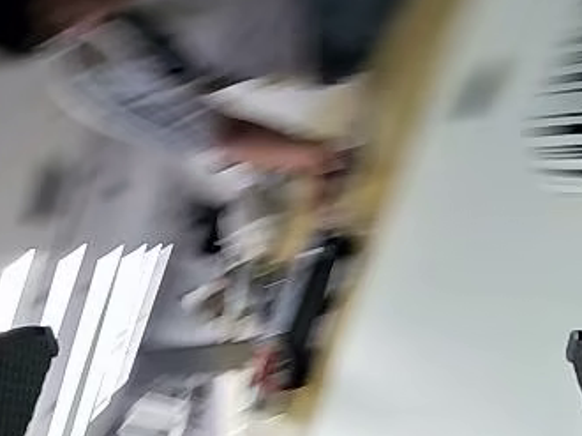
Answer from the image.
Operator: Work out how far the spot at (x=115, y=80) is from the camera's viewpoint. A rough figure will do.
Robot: 98cm
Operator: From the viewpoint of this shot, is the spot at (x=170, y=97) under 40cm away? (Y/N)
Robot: N
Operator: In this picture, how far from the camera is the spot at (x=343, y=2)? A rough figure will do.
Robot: 99cm
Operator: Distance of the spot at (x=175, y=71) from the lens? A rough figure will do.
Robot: 100cm
